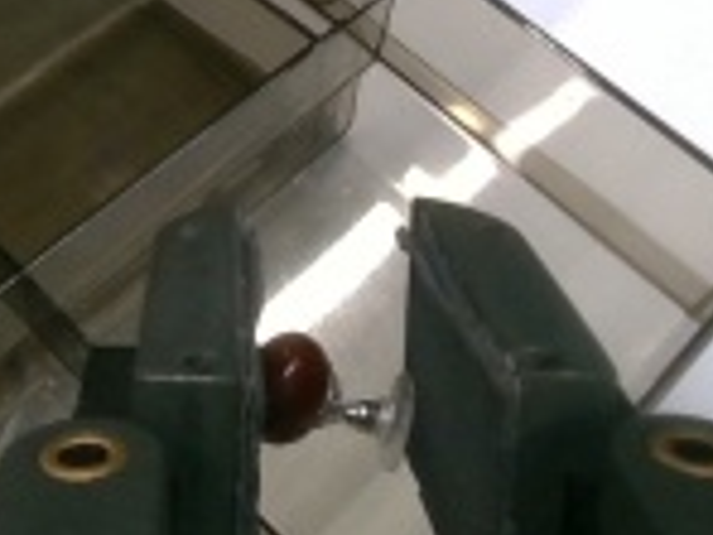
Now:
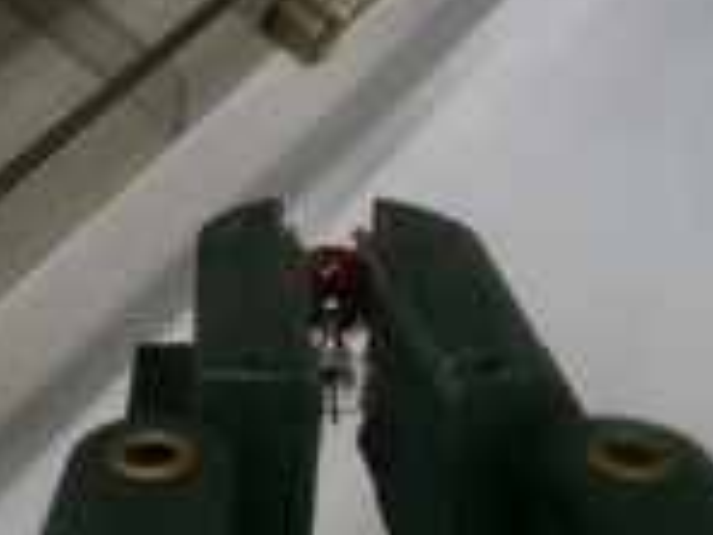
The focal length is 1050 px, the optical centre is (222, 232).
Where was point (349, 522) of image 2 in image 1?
out of view
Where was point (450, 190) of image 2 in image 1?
out of view
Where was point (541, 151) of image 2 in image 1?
out of view
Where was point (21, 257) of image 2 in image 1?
out of view
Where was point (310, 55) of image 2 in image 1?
out of view
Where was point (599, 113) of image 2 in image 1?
out of view
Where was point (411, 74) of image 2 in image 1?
out of view
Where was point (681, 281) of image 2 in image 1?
out of view
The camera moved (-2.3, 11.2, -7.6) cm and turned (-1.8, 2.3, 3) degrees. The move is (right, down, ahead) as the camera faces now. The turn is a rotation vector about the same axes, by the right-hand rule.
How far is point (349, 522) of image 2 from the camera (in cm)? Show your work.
In image 1: out of view, so can't triangulate
Depth by eye ≈ 17.8 cm
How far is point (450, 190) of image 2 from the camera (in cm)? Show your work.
In image 1: out of view, so can't triangulate
Depth by eye ≈ 21.4 cm
